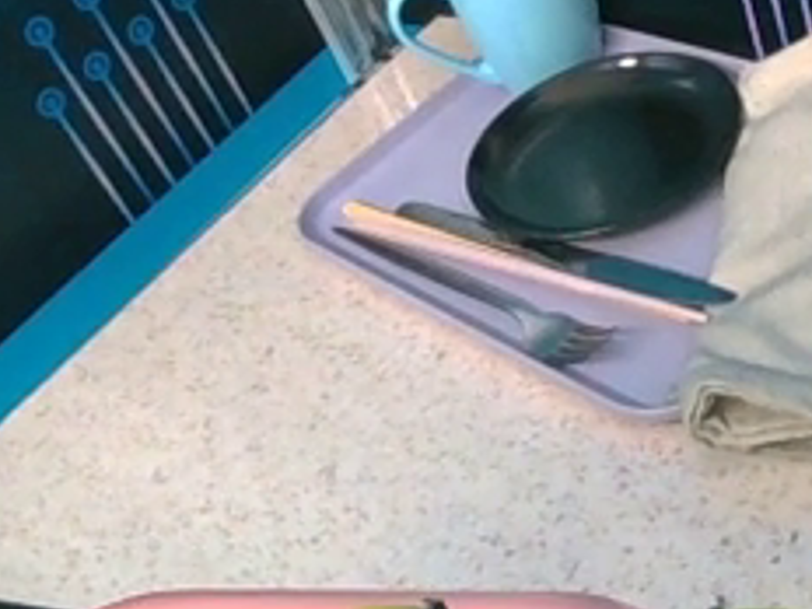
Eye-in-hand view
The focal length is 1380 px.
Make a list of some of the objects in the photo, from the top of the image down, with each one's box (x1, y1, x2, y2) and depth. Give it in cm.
black plate: [466, 52, 742, 238]; 73.3 cm
knife: [340, 200, 707, 326]; 74.6 cm
knife: [396, 203, 735, 308]; 64.6 cm
fork: [332, 224, 616, 368]; 63.6 cm

